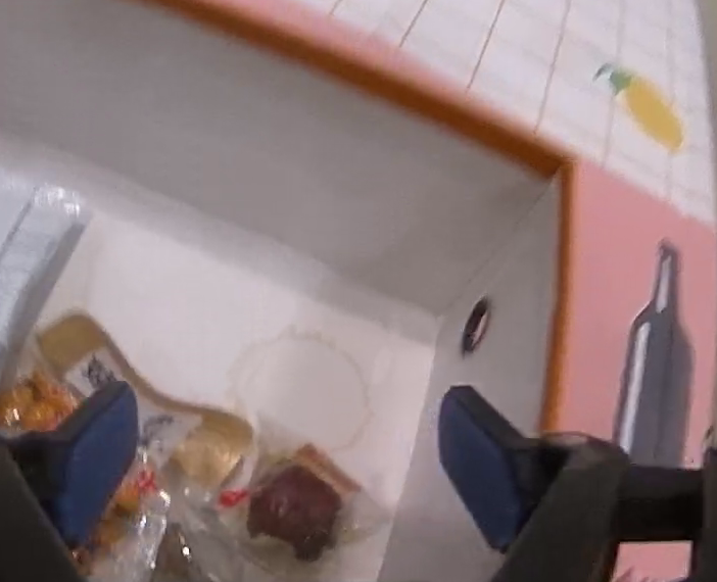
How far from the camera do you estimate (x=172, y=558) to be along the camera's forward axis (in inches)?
9.21

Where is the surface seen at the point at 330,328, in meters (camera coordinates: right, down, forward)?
(-0.012, 0.016, 0.323)

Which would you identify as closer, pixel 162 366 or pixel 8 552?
pixel 8 552

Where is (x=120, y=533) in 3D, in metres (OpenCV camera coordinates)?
(-0.076, 0.080, 0.233)

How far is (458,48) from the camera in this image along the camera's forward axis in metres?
0.464

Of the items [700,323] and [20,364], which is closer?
[20,364]

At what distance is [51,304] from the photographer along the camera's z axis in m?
0.285

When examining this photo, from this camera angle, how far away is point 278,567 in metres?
0.247

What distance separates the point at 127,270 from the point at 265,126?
0.086 m

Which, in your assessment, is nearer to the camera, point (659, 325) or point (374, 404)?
point (374, 404)

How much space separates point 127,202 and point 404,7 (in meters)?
0.245

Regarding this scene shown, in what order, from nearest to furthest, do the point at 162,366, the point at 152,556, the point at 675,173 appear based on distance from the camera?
the point at 152,556 < the point at 162,366 < the point at 675,173

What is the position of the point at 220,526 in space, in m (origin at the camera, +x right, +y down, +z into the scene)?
(-0.044, 0.078, 0.242)

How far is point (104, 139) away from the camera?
29.9cm

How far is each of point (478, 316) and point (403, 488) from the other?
0.073 metres

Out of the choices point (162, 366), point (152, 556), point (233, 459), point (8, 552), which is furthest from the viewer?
point (162, 366)

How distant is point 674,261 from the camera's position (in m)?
0.425

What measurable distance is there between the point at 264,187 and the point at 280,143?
0.025 meters

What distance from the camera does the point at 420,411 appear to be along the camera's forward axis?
316mm

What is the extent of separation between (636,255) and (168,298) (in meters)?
0.262

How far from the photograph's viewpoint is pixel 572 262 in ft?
0.752

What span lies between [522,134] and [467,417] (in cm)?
15.3

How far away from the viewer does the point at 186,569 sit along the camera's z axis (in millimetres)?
234
